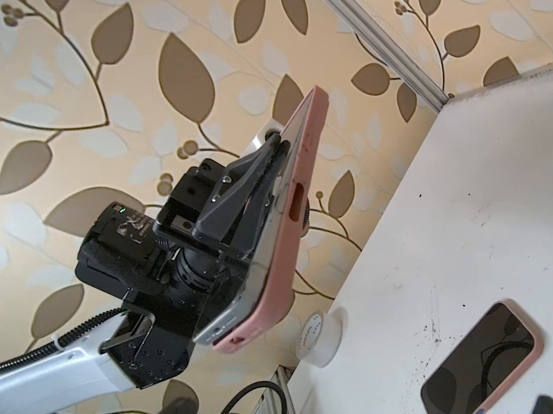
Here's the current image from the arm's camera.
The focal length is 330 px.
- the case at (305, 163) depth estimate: 17.5 centimeters
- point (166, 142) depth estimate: 74.2 centimeters
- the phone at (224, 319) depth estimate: 14.9 centimeters
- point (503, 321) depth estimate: 30.7 centimeters
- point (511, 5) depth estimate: 46.8 centimeters
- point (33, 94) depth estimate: 71.1 centimeters
